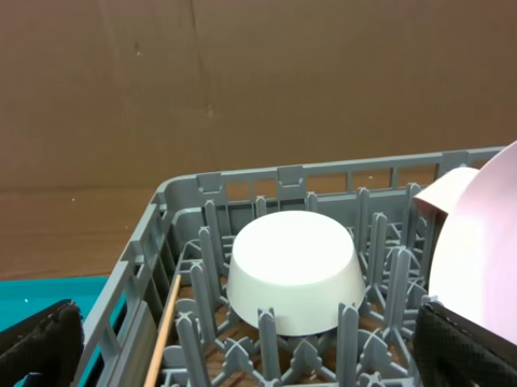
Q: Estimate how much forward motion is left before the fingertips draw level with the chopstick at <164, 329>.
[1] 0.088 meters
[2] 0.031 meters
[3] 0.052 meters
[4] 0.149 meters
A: [4] 0.149 meters
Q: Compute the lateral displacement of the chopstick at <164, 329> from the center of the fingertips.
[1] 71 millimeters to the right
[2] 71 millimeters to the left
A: [2] 71 millimeters to the left
